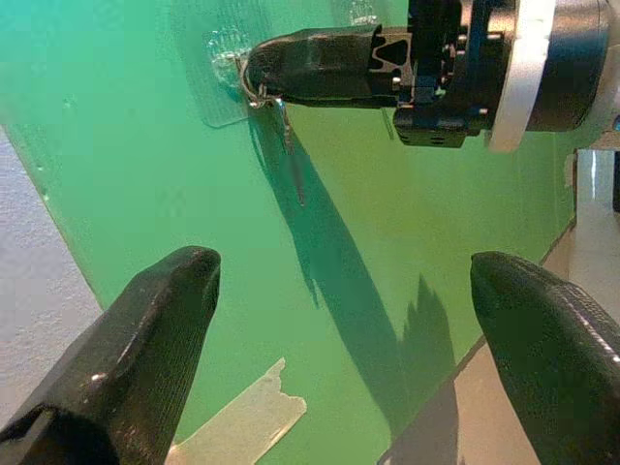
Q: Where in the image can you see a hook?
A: (x=229, y=49)
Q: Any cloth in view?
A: Nope.
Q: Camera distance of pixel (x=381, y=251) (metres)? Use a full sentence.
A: The depth at pixel (x=381, y=251) is 0.262 m.
